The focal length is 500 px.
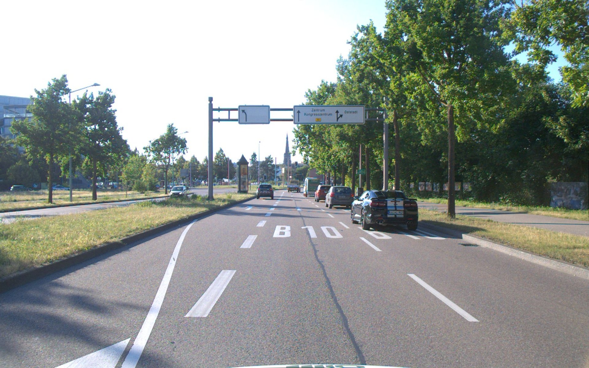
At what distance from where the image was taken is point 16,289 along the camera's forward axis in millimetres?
6846

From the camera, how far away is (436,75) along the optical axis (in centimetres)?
1800

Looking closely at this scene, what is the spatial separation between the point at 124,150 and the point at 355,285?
46.0 meters

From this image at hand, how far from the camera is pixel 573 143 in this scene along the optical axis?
31.6 metres

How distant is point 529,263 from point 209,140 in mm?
27382

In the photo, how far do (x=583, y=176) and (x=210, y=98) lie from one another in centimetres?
2453

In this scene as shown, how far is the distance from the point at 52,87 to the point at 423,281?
3816 cm

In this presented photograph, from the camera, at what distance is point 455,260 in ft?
33.0

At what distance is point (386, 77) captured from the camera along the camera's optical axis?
29.6 metres

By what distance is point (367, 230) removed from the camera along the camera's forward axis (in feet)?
53.9

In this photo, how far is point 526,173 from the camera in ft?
109

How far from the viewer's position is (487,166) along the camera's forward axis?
3686 cm

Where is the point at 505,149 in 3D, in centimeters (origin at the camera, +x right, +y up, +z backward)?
(1340, 193, -3224)

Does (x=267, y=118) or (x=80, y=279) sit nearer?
(x=80, y=279)

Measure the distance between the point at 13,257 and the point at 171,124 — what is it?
2910 inches

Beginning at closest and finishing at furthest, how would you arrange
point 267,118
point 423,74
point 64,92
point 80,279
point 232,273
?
1. point 80,279
2. point 232,273
3. point 423,74
4. point 267,118
5. point 64,92

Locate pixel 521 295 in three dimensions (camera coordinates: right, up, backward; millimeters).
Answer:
(3132, -1531, -6975)

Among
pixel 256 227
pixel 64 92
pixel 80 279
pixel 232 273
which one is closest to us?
pixel 80 279

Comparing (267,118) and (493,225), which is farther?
(267,118)

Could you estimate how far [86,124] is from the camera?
40825 millimetres

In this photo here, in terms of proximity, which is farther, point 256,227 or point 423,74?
point 423,74

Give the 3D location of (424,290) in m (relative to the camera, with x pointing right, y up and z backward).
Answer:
(1.80, -1.51, -7.15)

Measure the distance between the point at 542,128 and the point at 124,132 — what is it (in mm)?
38220
